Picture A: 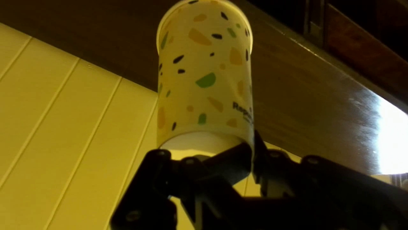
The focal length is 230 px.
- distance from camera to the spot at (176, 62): 155 millimeters
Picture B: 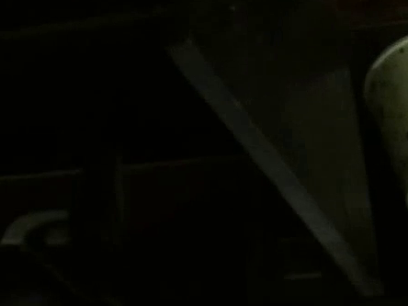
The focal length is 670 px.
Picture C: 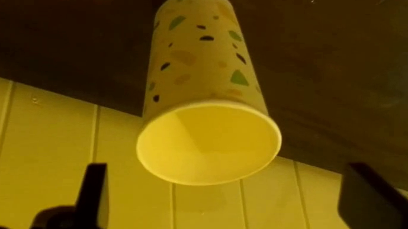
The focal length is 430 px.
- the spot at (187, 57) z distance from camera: 255 millimeters
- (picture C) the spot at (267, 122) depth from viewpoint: 249 millimeters
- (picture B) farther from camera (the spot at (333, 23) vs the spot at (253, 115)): The spot at (333, 23)
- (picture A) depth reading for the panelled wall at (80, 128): 421 millimeters
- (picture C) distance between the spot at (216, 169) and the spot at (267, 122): 66 millimeters
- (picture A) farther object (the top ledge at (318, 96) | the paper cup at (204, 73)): The top ledge
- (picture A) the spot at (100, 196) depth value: 411 millimeters
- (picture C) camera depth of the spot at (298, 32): 341 millimeters
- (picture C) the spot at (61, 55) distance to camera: 339 millimeters
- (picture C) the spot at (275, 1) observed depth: 314 millimeters
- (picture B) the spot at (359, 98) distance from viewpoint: 478 millimeters
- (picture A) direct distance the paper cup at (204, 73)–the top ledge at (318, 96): 277 millimeters
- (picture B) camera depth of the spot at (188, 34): 205 millimeters
